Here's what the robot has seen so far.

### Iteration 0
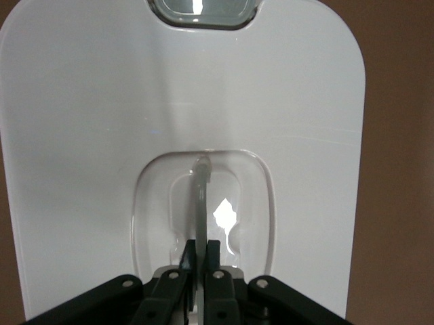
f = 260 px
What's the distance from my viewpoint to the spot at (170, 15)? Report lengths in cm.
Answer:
16.2

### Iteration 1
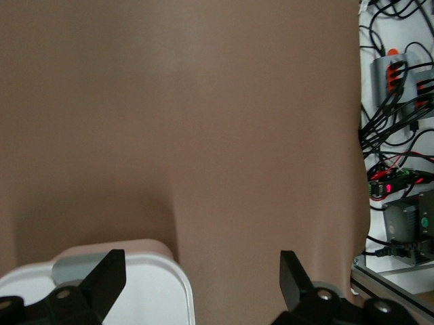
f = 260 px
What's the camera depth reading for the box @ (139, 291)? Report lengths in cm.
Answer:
30.6
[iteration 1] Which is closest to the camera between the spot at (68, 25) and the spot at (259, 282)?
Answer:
spot at (68, 25)
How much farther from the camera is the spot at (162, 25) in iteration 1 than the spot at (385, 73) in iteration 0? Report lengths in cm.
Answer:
8.5
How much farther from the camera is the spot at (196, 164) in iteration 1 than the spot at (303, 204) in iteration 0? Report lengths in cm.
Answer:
25.5
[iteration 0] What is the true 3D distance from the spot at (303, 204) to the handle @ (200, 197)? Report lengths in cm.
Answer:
8.5
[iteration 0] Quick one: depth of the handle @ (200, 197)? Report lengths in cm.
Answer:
17.7
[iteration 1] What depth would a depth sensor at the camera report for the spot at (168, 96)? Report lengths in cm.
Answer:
45.0
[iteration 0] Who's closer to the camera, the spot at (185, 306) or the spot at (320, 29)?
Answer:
spot at (185, 306)
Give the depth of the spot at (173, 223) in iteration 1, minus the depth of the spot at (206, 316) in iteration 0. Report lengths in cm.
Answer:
37.3
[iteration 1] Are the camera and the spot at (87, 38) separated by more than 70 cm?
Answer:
No.
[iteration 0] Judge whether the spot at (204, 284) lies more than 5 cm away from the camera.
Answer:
Yes.
